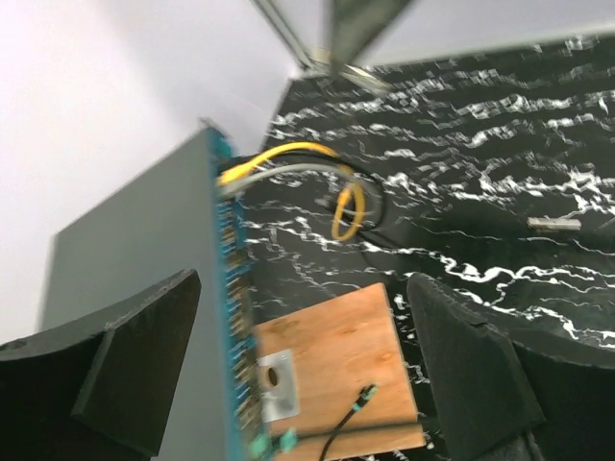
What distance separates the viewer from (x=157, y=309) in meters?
0.106

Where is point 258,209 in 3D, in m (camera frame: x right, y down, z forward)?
(-0.107, -0.051, 0.787)

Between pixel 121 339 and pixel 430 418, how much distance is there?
1.594 feet

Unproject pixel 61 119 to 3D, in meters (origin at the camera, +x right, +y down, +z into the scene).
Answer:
(-0.359, -0.167, 0.539)

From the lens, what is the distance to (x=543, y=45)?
0.590 metres

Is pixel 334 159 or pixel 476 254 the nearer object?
pixel 334 159

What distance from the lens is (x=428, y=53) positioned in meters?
0.708

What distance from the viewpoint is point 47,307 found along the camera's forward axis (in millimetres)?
445

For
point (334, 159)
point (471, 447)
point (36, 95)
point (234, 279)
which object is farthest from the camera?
point (36, 95)

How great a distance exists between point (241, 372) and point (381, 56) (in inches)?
27.93

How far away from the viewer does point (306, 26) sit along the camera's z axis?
824 mm

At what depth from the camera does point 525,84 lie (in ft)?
1.904

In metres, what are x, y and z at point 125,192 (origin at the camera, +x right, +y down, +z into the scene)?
(-0.218, -0.049, 0.443)

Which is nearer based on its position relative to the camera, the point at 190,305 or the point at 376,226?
the point at 190,305

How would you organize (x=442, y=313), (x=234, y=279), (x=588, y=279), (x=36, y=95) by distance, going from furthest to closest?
(x=36, y=95), (x=588, y=279), (x=234, y=279), (x=442, y=313)

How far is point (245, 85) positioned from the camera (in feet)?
2.641

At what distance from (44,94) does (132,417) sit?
1.936 feet

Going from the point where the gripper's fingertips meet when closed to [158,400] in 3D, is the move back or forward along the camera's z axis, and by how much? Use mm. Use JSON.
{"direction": "back", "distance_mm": 41}

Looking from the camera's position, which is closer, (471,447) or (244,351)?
(471,447)

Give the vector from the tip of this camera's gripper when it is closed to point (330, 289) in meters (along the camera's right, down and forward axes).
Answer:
(0.037, 0.073, 0.476)

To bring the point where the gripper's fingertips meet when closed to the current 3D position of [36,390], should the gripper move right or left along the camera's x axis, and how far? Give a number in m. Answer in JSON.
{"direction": "left", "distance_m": 0.042}

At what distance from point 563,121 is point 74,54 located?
0.715 metres

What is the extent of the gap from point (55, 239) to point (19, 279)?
0.088 meters

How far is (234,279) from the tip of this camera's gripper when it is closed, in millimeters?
181

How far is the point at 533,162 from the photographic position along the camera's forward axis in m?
0.529

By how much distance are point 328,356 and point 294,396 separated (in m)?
0.080

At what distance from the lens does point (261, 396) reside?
0.286 metres
